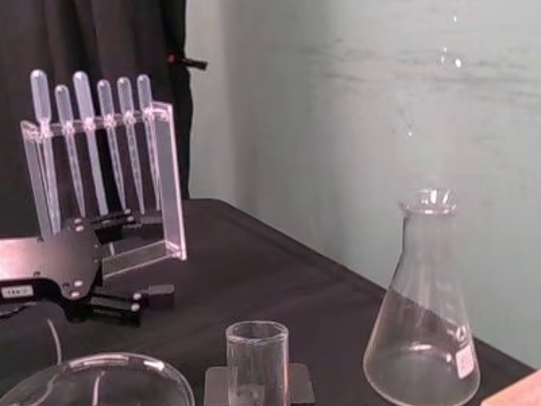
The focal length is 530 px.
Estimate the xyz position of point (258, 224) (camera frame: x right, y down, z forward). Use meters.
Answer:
(-0.018, 0.030, 0.749)

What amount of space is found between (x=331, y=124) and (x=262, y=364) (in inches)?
35.42

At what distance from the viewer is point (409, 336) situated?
15.32 inches

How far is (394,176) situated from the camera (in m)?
0.906

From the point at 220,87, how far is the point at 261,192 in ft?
0.982

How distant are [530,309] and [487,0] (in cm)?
41.0

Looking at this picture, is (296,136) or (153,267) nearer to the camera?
(153,267)

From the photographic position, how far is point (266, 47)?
1144mm

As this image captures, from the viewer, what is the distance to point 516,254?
2.430 feet

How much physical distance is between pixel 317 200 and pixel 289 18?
14.59 inches

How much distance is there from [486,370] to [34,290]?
357 millimetres

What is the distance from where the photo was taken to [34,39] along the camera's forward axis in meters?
1.007

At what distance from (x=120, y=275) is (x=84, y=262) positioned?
25.8cm

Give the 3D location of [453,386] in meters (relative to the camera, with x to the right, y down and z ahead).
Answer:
(0.129, 0.130, 0.390)

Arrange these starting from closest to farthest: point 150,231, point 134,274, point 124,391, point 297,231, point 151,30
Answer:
point 124,391
point 150,231
point 134,274
point 151,30
point 297,231

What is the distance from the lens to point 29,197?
118.1 cm

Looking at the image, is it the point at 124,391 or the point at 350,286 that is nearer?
the point at 124,391

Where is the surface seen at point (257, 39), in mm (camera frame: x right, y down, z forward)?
(-31, -361, 1167)

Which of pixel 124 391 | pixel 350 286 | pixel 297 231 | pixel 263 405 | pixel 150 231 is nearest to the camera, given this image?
pixel 263 405

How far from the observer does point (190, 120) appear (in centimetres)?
128.7

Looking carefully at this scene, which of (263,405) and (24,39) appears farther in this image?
(24,39)

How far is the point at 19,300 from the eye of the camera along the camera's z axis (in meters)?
0.366

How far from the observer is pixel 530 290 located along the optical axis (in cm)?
73.6
